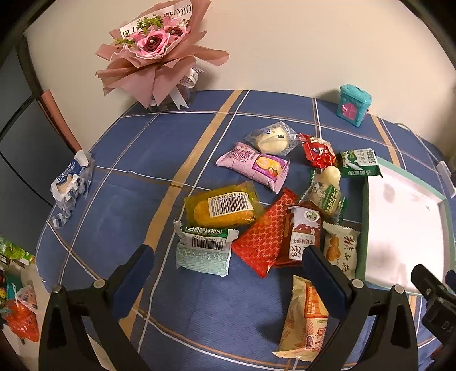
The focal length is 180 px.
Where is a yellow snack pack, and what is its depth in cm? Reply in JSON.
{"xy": [230, 206], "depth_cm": 20.5}
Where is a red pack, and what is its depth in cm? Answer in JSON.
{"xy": [319, 151], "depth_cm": 24.0}
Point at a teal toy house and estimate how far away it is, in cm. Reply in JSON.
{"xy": [355, 102], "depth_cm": 28.5}
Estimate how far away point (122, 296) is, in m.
0.060
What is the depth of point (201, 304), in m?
0.184
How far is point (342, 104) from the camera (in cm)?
32.3
